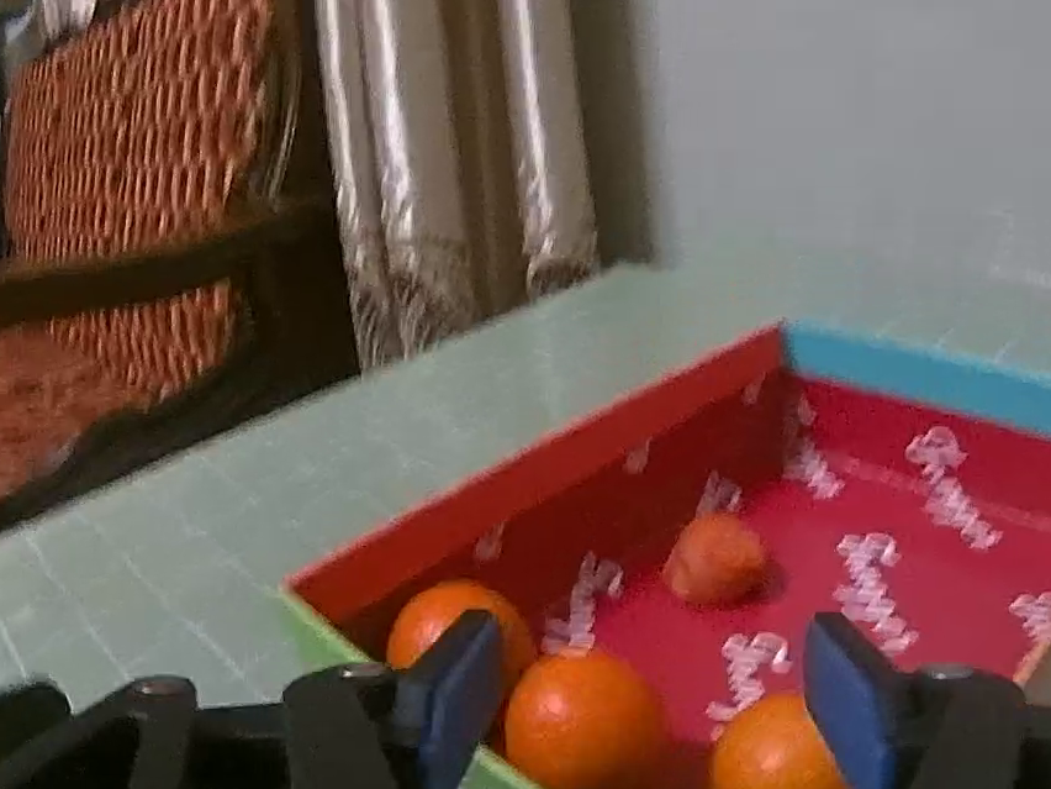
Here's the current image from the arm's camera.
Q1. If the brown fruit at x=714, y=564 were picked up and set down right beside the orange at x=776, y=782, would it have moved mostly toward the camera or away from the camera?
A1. toward the camera

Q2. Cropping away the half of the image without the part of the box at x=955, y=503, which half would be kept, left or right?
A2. right

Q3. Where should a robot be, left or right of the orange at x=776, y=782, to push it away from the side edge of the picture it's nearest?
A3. right

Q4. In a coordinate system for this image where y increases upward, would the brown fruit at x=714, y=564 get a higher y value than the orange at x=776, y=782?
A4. yes

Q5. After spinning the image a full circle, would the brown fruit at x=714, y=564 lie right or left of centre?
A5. right

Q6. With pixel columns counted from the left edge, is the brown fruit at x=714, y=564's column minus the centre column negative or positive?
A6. positive

